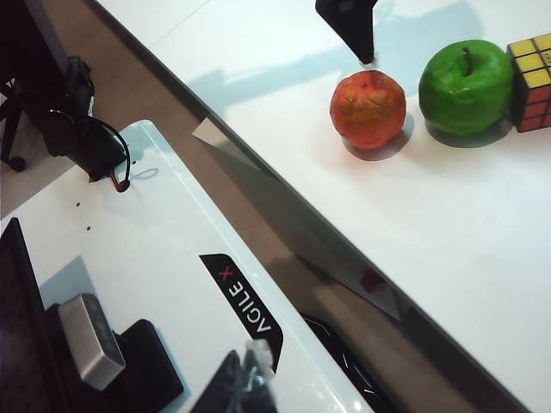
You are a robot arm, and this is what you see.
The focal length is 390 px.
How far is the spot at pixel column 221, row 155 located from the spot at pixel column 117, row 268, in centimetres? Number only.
32.7

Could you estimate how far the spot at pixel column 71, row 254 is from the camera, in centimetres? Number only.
48.6

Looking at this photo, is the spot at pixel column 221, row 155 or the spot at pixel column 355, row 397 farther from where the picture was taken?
spot at pixel column 221, row 155

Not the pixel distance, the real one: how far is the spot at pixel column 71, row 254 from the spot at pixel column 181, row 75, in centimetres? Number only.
29.3

